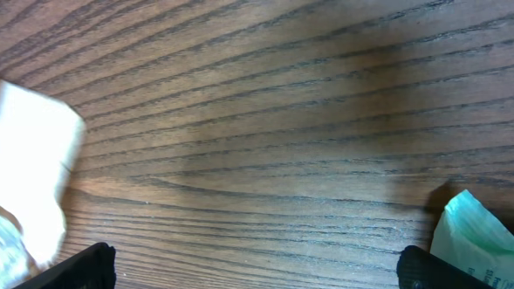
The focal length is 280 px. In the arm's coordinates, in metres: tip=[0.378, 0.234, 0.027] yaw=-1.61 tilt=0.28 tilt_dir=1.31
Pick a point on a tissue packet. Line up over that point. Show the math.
Tissue packet: pixel (474, 244)
Spot straight below the gripper: (284, 209)
Offset right in the image ≈ 0.067 m
Offset up in the image ≈ 0.007 m (measured in the arm's xy plane; from this camera angle, the point appears below the landing spot)
Image right, in the arm's axes = (cos(yaw), sin(yaw)) = (cos(-1.61), sin(-1.61)) = (-0.039, -0.999)
Image up, in the arm's axes = (-sin(yaw), cos(yaw)) = (0.999, -0.039)
Move = offset right * image right + offset up * image up = 0.067 * (-0.039, -0.999) + 0.007 * (0.999, -0.039) = (0.004, -0.067) m
New position = tip + move = (0.378, 0.234) + (0.004, -0.067) = (0.382, 0.167) m
Distance to move = sqrt(0.004^2 + (-0.067)^2) = 0.067 m
Lined up already (within 0.02 m)? 0.067 >= 0.02, so no
